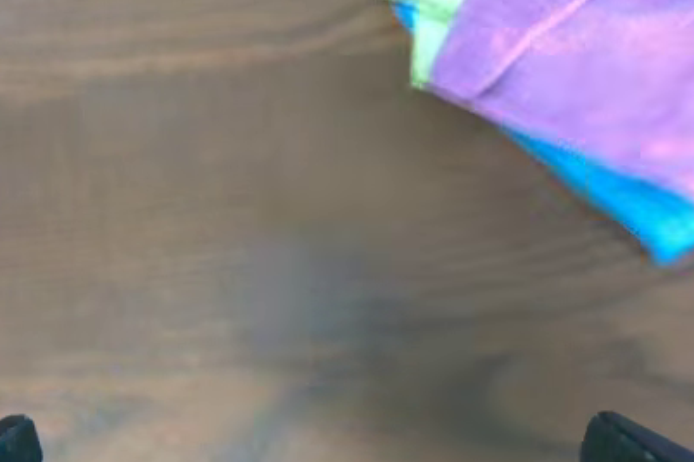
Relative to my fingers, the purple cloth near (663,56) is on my right.
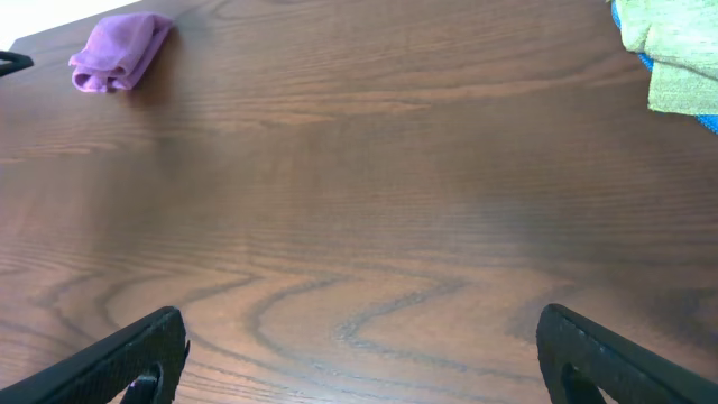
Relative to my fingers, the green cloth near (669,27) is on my right.
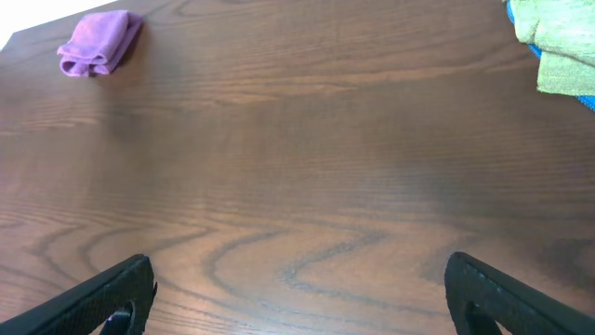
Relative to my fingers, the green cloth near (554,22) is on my right.
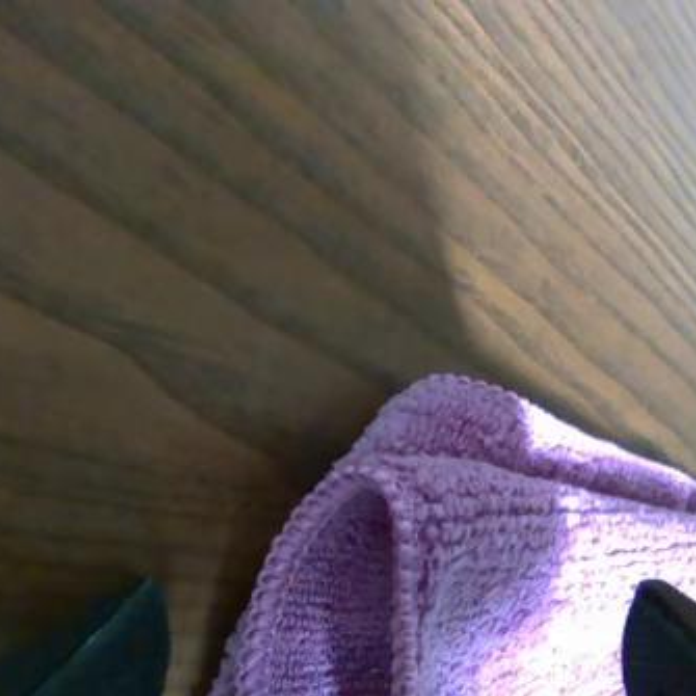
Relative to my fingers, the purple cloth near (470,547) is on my right.
